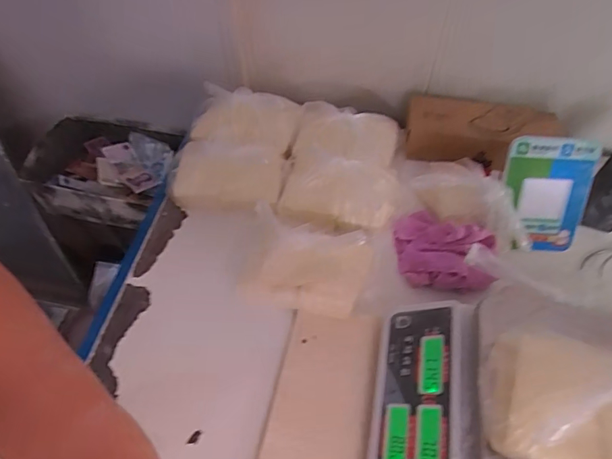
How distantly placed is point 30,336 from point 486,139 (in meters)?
0.629

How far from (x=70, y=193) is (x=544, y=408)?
2.916ft

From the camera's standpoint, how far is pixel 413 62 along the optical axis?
0.828 metres

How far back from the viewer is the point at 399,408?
45.5 centimetres

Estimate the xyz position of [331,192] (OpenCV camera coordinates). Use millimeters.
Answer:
(35, -50, 604)

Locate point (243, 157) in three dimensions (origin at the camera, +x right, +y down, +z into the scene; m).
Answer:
(-0.083, -0.096, 0.594)

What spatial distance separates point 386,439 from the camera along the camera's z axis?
17.62 inches

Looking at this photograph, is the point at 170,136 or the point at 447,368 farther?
the point at 170,136

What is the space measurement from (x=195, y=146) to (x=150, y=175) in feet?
1.127

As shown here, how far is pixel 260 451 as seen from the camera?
0.488 metres

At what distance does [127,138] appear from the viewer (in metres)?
1.008

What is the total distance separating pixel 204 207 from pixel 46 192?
18.26 inches

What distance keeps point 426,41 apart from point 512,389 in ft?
2.033

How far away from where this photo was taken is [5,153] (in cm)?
103.5

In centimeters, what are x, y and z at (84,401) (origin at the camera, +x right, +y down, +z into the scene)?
(-13.8, 10.7, 28.5)

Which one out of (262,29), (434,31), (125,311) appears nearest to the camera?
(125,311)

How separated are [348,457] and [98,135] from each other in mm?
880

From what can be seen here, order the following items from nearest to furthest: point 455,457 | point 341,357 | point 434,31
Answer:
point 455,457, point 341,357, point 434,31

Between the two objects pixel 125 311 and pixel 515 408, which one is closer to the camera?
pixel 515 408

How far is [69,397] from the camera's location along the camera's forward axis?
286 mm

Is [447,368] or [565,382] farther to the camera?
[447,368]

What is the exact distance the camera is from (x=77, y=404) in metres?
0.282

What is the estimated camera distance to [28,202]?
119.5 cm
